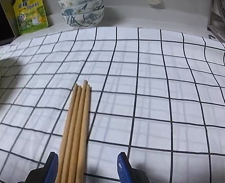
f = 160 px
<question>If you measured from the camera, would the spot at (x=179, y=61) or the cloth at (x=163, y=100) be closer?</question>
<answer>The cloth at (x=163, y=100) is nearer the lens.</answer>
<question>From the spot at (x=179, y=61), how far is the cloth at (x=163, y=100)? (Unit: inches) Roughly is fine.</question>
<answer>That's roughly 4 inches.</answer>
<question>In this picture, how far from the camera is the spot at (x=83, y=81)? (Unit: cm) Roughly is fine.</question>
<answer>About 24 centimeters from the camera.</answer>
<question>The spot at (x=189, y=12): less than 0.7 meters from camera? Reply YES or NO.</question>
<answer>YES</answer>
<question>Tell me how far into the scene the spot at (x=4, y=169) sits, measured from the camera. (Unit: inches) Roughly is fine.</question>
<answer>It's roughly 5 inches from the lens.</answer>
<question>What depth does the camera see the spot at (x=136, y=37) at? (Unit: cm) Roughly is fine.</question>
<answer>I'd say 32 centimeters.</answer>
